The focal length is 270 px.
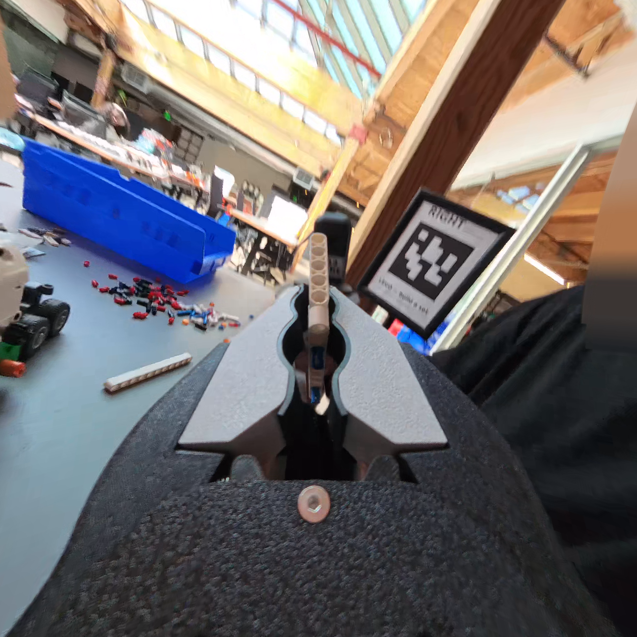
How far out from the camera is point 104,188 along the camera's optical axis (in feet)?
1.337

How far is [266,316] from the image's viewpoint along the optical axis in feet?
0.359

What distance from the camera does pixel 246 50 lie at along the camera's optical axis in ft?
14.077

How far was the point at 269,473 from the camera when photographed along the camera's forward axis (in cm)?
20.9

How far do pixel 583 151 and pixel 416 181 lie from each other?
6.809 ft

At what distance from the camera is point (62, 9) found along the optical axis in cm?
492.3

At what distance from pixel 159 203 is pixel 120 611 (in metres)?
0.714

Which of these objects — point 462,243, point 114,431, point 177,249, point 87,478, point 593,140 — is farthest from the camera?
point 593,140

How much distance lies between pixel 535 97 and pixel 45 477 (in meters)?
4.108

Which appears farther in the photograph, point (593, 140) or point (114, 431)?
point (593, 140)

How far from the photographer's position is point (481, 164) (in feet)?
9.925

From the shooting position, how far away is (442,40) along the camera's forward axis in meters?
2.961

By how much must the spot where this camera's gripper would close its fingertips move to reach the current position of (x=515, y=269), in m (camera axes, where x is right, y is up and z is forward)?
(3.431, 0.831, 4.497)

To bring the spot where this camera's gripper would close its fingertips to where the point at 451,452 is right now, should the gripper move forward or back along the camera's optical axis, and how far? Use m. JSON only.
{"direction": "back", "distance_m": 0.090}

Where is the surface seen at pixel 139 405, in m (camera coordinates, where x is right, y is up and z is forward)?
(-0.141, -0.068, 0.211)

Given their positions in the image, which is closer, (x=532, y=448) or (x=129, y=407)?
(x=129, y=407)

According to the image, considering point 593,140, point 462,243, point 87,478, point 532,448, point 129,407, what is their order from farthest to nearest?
point 593,140 → point 462,243 → point 532,448 → point 129,407 → point 87,478

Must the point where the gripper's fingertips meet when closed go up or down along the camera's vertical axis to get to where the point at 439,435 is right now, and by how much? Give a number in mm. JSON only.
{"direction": "down", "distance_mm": 43}

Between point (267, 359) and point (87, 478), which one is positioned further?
point (87, 478)

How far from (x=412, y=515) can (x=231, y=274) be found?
0.671m

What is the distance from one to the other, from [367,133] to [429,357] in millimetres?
5760

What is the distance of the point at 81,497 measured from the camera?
14.4 cm

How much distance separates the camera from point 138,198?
0.413m

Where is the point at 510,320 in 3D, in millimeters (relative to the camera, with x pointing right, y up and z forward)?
(270, -3, 377)

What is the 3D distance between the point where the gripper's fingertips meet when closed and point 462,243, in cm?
59.5

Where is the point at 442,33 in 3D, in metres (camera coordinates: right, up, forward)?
(1.345, 3.089, 2.892)

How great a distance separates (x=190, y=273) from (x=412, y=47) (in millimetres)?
3987
